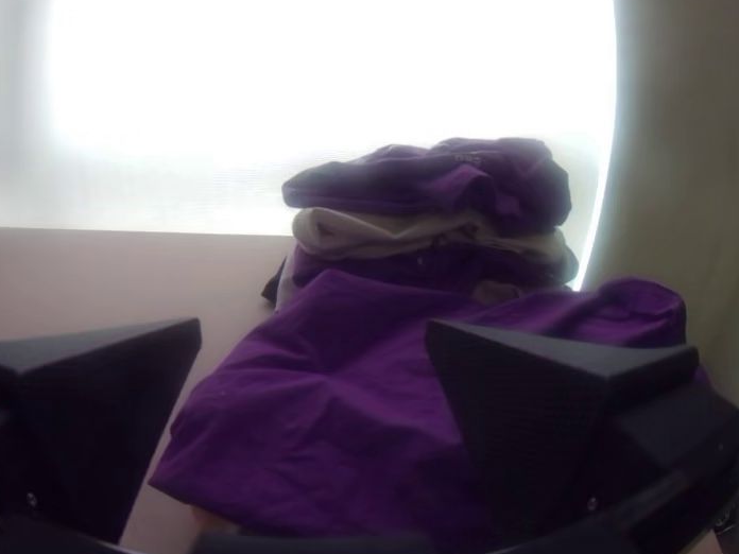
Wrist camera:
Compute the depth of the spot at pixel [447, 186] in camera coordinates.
I'd estimate 0.290 metres.

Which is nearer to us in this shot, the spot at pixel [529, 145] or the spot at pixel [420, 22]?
That would be the spot at pixel [529, 145].

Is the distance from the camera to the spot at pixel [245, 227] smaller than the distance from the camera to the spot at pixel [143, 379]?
no

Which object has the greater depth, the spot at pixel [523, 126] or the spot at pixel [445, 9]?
I think the spot at pixel [523, 126].

